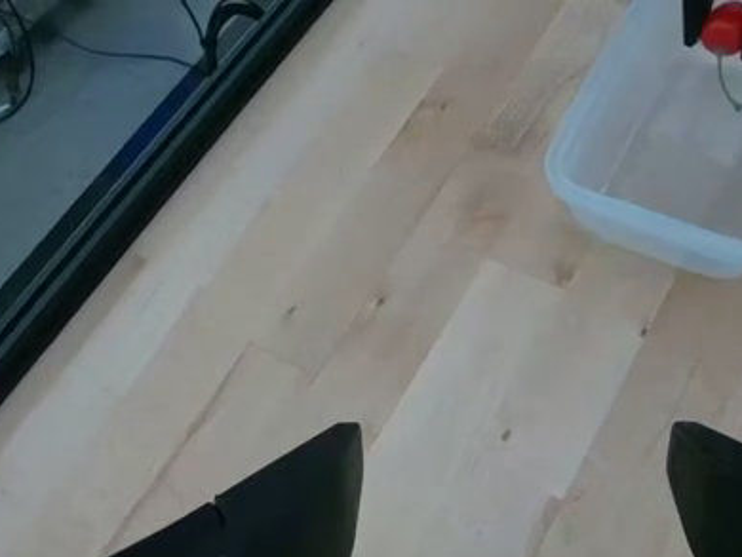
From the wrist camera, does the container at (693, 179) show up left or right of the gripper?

Right

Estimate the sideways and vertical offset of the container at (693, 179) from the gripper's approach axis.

11 cm to the right, 3 cm up

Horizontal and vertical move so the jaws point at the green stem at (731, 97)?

14 cm to the right, 7 cm up

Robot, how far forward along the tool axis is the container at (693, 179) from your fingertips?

25 cm

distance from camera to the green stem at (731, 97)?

35 cm

